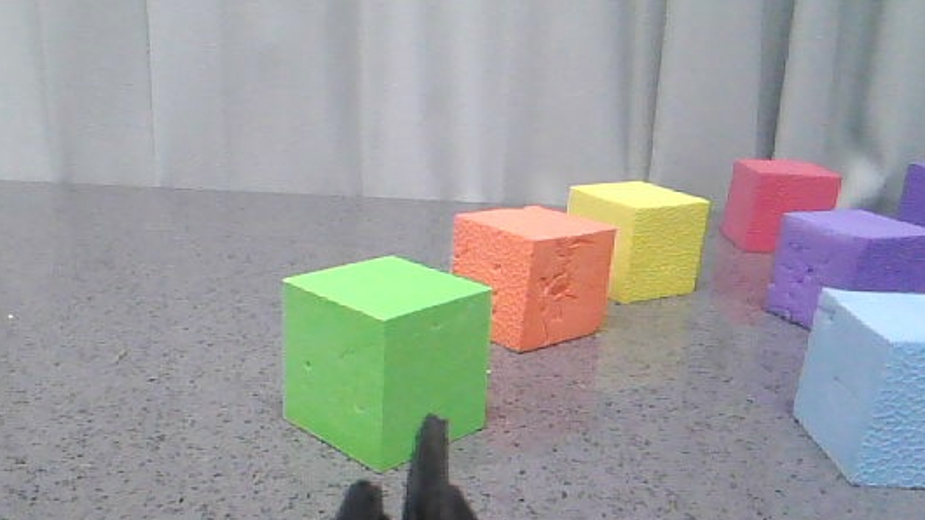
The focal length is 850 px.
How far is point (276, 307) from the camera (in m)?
0.488
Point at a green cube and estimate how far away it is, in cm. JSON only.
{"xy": [386, 335], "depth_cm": 30.1}
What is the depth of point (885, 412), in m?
0.318
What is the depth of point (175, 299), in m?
0.493
